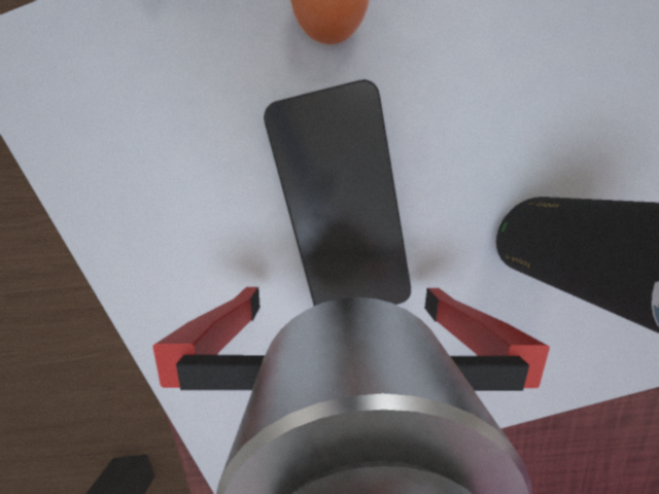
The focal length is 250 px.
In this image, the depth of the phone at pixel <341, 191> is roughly 15.9 centimetres.
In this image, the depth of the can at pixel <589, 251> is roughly 11.2 centimetres.
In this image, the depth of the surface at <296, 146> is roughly 15.2 centimetres.
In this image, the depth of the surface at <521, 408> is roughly 21.4 centimetres.
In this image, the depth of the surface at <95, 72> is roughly 14.8 centimetres.
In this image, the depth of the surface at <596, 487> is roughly 23.8 centimetres.
